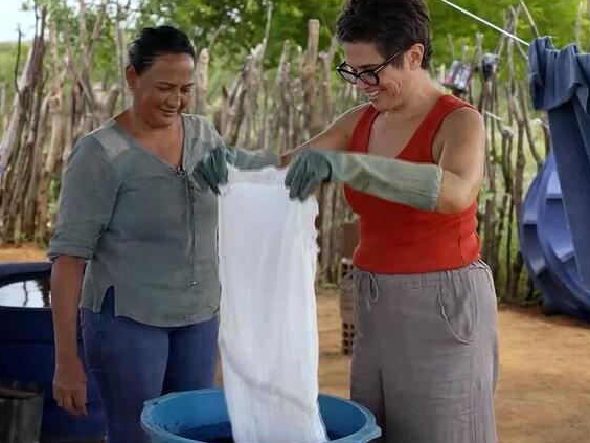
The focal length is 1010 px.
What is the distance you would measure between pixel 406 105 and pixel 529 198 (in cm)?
436

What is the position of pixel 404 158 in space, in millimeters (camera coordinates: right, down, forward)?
(226, -130, 2089)

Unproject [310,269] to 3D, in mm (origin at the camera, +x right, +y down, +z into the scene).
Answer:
(29, 94, 1960)

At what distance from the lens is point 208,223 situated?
2.54 metres

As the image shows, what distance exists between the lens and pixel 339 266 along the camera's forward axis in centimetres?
712

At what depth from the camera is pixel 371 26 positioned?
2.04 metres

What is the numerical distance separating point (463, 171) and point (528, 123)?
5.11 meters

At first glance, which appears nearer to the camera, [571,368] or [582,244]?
[582,244]

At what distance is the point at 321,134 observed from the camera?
7.75 feet

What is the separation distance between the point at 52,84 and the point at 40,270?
3659 mm

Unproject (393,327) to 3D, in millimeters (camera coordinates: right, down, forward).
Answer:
(209, 223, 2135)

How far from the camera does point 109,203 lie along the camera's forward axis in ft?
7.86

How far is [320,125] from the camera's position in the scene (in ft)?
22.8

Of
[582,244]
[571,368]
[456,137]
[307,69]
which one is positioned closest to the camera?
[456,137]

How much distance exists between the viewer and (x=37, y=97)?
783 centimetres

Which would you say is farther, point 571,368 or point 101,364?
point 571,368

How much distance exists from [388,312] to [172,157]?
0.72 meters

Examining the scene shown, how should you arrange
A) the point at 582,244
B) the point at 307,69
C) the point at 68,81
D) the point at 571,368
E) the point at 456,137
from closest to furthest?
the point at 456,137 < the point at 582,244 < the point at 571,368 < the point at 307,69 < the point at 68,81

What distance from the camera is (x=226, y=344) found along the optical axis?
2020 millimetres

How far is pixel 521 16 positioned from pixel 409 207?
11700mm

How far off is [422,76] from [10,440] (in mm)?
2188

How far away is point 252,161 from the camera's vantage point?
2.07 m

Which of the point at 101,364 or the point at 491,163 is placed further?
the point at 491,163
